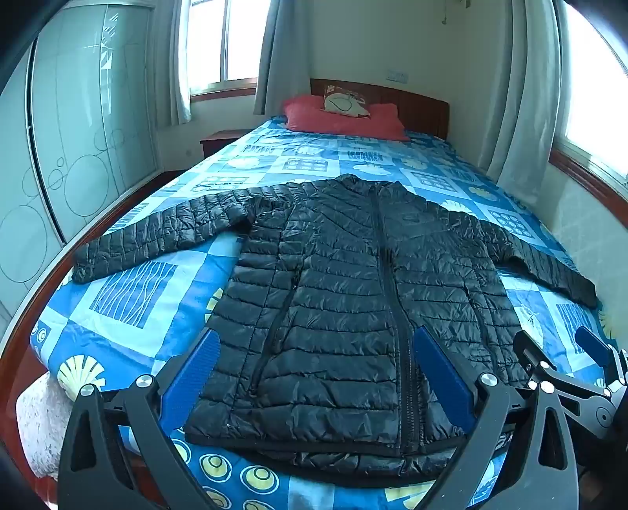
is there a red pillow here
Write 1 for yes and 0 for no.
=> 1
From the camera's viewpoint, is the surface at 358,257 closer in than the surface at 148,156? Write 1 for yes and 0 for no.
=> 1
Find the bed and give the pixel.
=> 130,290
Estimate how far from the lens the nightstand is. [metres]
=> 1.618
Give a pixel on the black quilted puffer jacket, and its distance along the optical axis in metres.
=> 345,298, 0.308 meters
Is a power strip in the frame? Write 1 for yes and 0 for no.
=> 0
